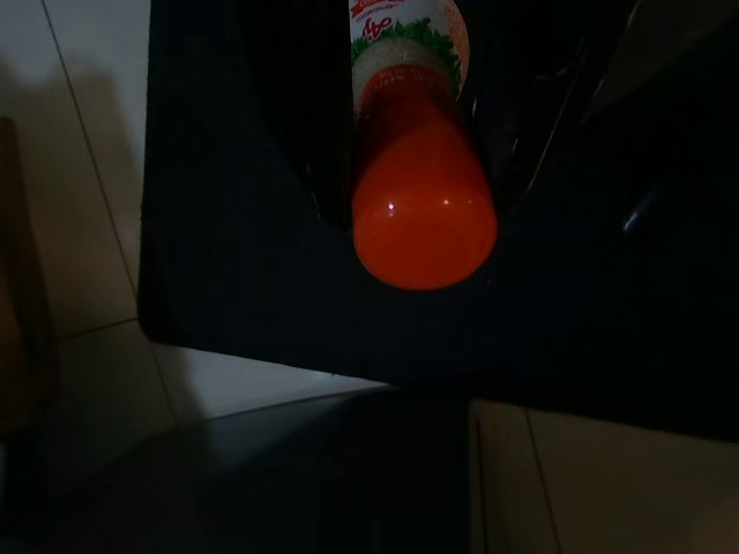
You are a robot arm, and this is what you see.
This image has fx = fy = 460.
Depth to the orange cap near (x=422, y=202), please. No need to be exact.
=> approximately 7 centimeters
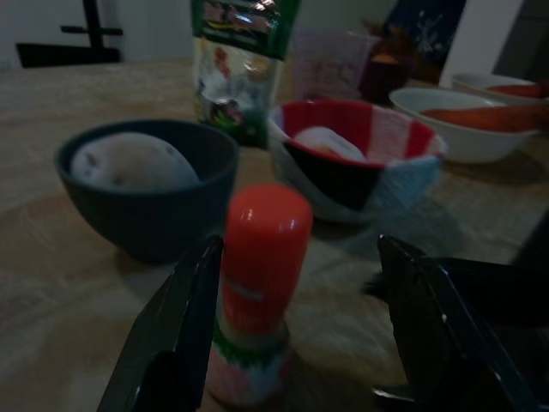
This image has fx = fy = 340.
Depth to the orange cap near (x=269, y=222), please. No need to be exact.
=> approximately 10 centimeters
